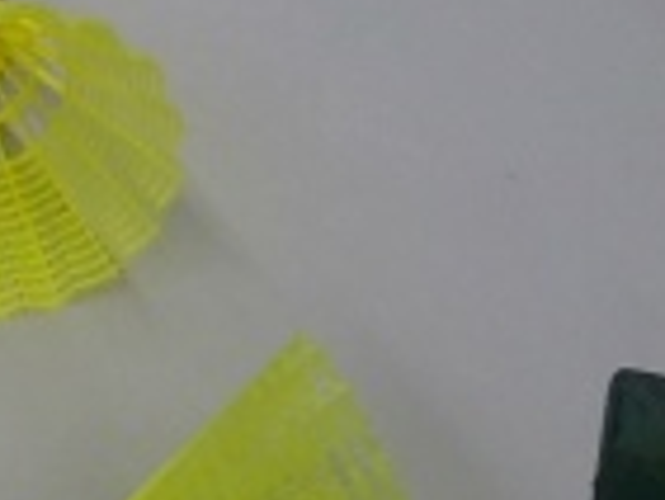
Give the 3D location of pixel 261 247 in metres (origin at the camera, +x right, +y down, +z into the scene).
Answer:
(-0.016, 0.000, 0.222)

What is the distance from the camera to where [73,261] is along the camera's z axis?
20.6cm

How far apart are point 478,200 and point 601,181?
0.106 feet

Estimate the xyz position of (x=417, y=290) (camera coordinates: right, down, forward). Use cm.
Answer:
(1.7, 0.9, 22.5)

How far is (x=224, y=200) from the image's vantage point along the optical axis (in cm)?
22.7

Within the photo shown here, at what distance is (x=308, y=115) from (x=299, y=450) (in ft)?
0.398

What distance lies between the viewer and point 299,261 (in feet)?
0.729

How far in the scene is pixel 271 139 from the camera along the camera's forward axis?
24.1 cm

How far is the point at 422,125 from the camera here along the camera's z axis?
255 mm

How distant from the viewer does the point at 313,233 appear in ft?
0.747

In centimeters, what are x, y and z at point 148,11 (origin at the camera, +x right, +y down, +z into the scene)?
(-4.6, -5.8, 25.7)

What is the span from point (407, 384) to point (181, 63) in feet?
0.315

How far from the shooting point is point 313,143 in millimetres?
243

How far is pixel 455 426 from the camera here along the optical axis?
8.16 inches

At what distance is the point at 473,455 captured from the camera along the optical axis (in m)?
0.204

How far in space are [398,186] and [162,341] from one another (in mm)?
70

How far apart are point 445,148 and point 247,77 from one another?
50 mm
